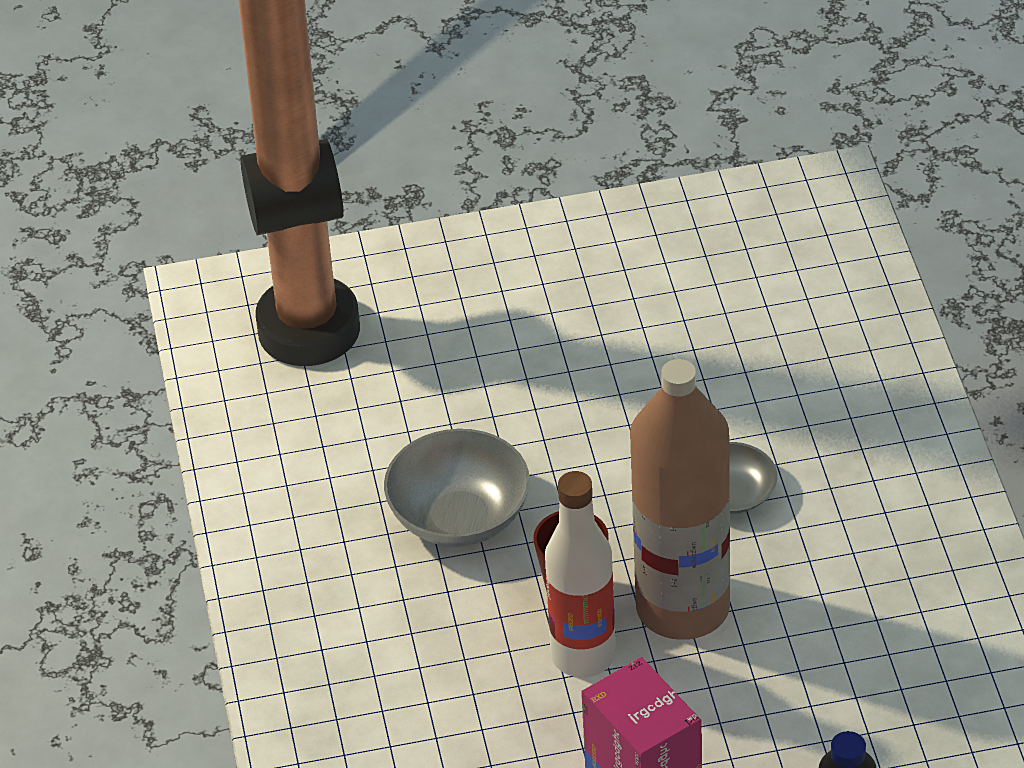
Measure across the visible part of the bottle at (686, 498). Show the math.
Actual size ≈ 8.7 cm
Edges: (632, 500), (729, 498)
Size in pixels = √((729 − 632)² + (500 − 498)²) = 97 px
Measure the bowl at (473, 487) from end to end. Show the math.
Actual size ≈ 13.7 cm
Edges: (384, 487), (528, 487)
Size in pixels = 528 − 384 = 144 px
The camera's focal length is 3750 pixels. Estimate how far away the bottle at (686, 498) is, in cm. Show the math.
Depth = focal length × actual size / size in pixels = 3750 × 8.7 / 97 = 336.3 cm
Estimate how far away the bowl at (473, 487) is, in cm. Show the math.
Depth = focal length × actual size / size in pixels = 3750 × 13.7 / 144 = 356.8 cm
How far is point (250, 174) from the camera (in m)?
3.573
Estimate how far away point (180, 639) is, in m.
4.644
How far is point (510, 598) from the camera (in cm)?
350.1
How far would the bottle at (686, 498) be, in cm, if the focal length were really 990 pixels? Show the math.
Depth = focal length × actual size / size in pixels = 990 × 8.7 / 97 = 88.8 cm
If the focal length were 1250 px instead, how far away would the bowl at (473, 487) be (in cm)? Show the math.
Depth = focal length × actual size / size in pixels = 1250 × 13.7 / 144 = 118.9 cm
